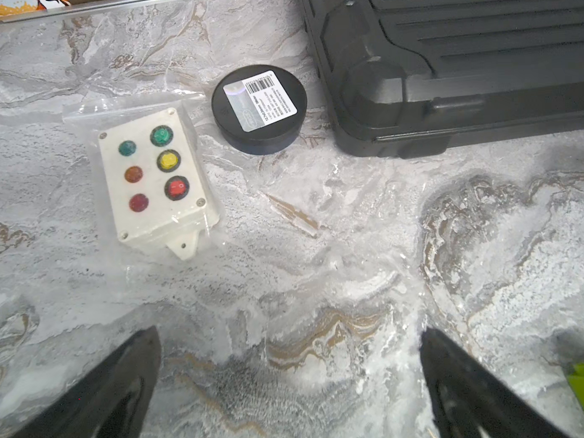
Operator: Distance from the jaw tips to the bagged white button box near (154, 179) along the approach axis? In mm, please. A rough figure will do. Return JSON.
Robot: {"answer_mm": 109}
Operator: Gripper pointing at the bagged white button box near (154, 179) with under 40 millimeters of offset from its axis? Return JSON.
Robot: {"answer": false}
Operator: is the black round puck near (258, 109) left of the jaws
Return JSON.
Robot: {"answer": true}
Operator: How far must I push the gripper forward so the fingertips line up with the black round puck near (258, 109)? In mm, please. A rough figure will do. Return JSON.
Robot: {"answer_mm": 180}
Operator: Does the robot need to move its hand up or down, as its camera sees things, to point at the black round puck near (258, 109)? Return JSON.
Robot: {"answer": "up"}
